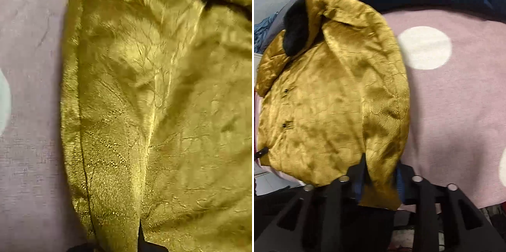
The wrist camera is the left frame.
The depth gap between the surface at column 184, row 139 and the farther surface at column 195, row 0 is 3.4 centimetres.
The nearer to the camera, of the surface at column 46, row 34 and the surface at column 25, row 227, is the surface at column 25, row 227.
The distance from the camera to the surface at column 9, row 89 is 14.8 centimetres.
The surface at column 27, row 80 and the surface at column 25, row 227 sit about 9.8 centimetres from each other.
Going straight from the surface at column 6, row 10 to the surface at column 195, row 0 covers 17.2 centimetres.
